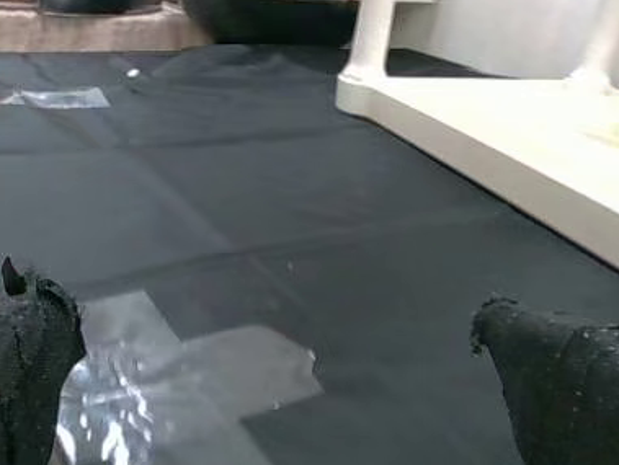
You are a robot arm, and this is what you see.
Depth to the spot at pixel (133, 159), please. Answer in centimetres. 49.7
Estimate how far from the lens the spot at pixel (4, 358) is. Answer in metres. 0.074
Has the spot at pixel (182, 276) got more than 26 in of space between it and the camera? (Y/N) N
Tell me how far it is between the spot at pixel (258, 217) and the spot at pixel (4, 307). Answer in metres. 0.352
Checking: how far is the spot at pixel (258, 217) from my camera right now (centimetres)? 43.7
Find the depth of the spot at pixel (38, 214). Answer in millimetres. 394
